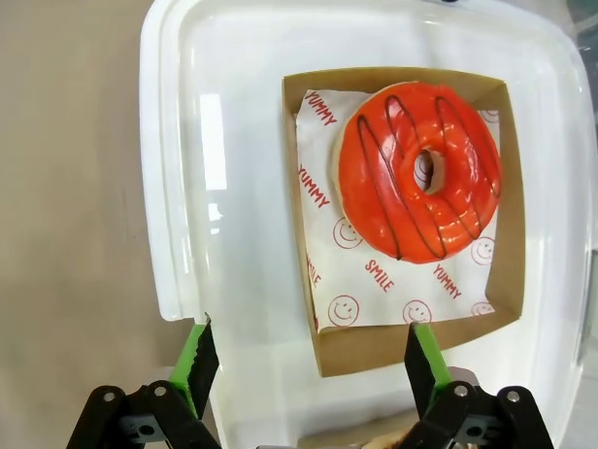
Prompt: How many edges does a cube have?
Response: 12 edges

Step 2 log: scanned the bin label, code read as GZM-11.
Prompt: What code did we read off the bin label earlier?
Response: The bin label code was GZM-11.

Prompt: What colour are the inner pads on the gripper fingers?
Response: They're bright green.

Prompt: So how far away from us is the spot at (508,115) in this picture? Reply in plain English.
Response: About 17.1 centimetres from the camera.

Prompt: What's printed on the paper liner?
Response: It has red smiley faces and the words YUMMY and SMILE.

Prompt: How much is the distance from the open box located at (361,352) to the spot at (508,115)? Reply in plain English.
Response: I'd say 15.8 centimetres.

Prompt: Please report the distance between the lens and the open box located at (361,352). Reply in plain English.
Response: It's about 17.9 centimetres away.

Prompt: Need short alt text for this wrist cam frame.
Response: Glazed donut in a cardboard tray

